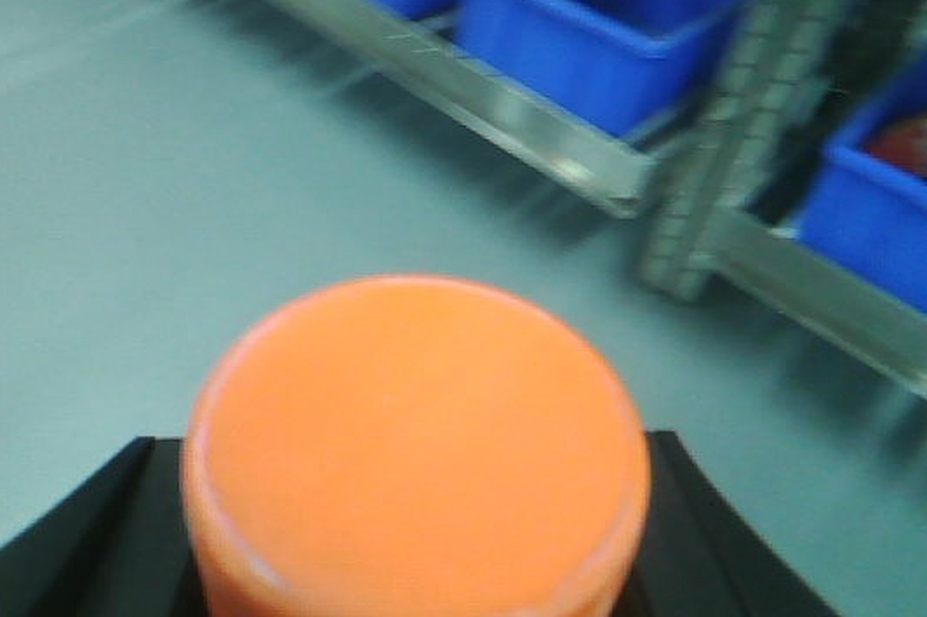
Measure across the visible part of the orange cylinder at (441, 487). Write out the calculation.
Actual span ≈ 4.8 cm
Endpoints: (183, 487), (649, 487)
Span in the image = 649 - 183 = 466 px
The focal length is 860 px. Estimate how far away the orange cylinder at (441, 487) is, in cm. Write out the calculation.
Distance = focal length × actual span / span in the image = 860 × 4.8 / 466 = 8.9 cm
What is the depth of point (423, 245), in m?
1.559
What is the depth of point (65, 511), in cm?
10.3
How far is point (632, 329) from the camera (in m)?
1.411
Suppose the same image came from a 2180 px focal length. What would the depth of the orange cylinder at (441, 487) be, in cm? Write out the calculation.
Distance = focal length × actual span / span in the image = 2180 × 4.8 / 466 = 22.5 cm
